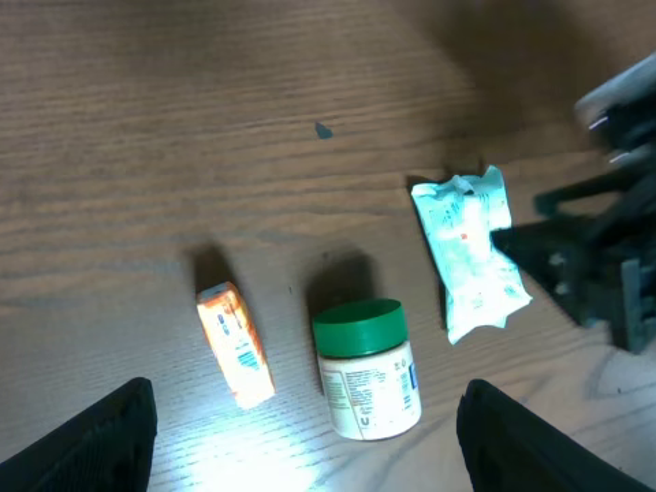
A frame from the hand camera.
1. What's the z-distance of the spot at (258,465) from the camera (inches)? No need to be exact.
13in
2. The spot at (96,425) and the spot at (194,237): how much farther off is the second one (inches)? No need to be exact.
10in
3. Can you tell if the spot at (181,418) is more than 20in away from the camera? Answer yes or no.
no
4. Looking at this photo, what's the depth of the spot at (526,295) (inches)? No need to be exact.
16in
5. What is the distance between the camera and the spot at (614,289) (inches)? No need to be exact.
9in
6. How far away does the spot at (489,455) sit from the point where this was shot (inches)? No need to be exact.
3in
